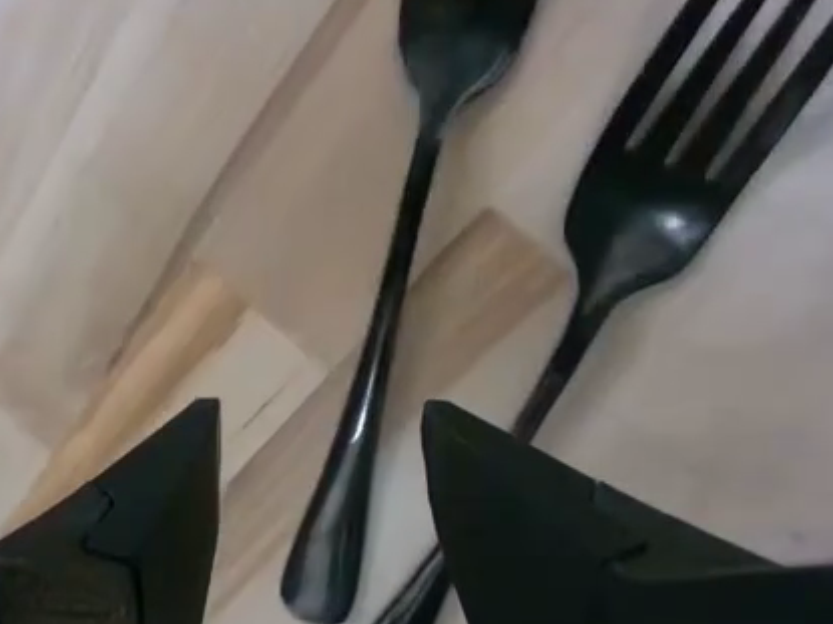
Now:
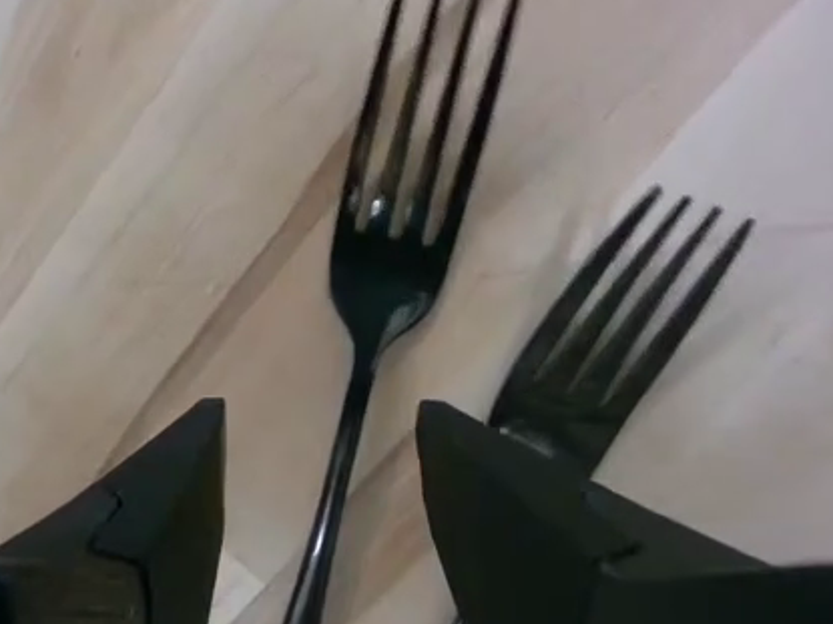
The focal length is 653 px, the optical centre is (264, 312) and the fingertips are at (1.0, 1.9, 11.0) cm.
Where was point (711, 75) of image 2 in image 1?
out of view
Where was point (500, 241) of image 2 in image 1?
out of view
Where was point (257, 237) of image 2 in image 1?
out of view
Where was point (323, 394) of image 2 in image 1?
[390, 163]
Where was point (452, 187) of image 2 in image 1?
out of view
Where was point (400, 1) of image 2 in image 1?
out of view
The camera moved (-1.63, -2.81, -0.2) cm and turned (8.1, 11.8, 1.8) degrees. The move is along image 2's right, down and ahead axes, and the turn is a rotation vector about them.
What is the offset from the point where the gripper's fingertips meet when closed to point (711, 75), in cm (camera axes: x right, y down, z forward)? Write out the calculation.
Same point in image 1: out of view, so can't triangulate
Depth by eye ~ 12.1 cm
Right of the camera ~ 8.4 cm
Down from the camera ~ -4.5 cm
From the fingertips = (right, down, depth) - fingertips = (8.4, -4.5, 12.1) - (1.0, 1.9, 11.0) = (7.4, -6.4, 1.1) cm
Between the fingers? no
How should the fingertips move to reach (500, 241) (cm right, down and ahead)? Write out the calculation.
Same point in image 1: out of view, so can't triangulate
Depth by eye ~ 13.2 cm
Right of the camera = (x - centre x) * depth / focal length = (500 - 264) * 13.2 / 653 = 4.8 cm
Down from the camera = (y - centre y) * depth / focal length = (241 - 312) * 13.2 / 653 = -1.4 cm
From the fingertips = (right, down, depth) - fingertips = (4.8, -1.4, 13.2) - (1.0, 1.9, 11.0) = (3.8, -3.3, 2.2) cm
Between the fingers? no
